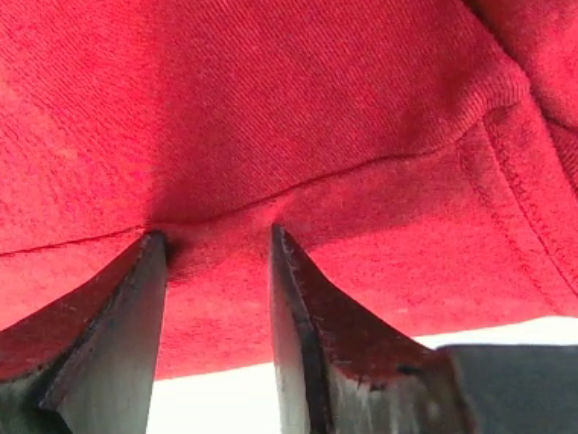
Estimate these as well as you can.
Length of the straight line joining the spot at pixel (562, 224) and the red cloth @ (119, 5), in millimeters? No need to be exact. Say it as you would aloud.
One hundred twelve millimetres
From the camera's point of view, which is nearer: the red cloth @ (119, 5) or the spot at pixel (562, 224)?
The red cloth @ (119, 5)
Of the spot at pixel (50, 125) and the spot at pixel (569, 209), which has the smaller depth?
The spot at pixel (50, 125)
Work out which of the spot at pixel (373, 14) and the spot at pixel (17, 296) is closer to the camera.
The spot at pixel (373, 14)
Please estimate how far the spot at pixel (239, 287) lies from the spot at pixel (373, 14). Give it in millimeters. No need to be exact. Say it as you would aloud.
Eighty millimetres
What is the depth value of the spot at pixel (437, 247), in millimeters? No need to be exact. Say it as you would aloud.
One hundred fifty-two millimetres
Find the real distance, not the image one, between the spot at pixel (17, 296) and the spot at pixel (569, 209). Give it in millimeters. No need to be exact. Say it as you would aloud.
One hundred thirty-nine millimetres
Measure how far the spot at pixel (437, 247) and the spot at pixel (50, 125) are from each other. Give it in millimeters. No need to be exact. Say it as you would aloud.
Ninety-five millimetres
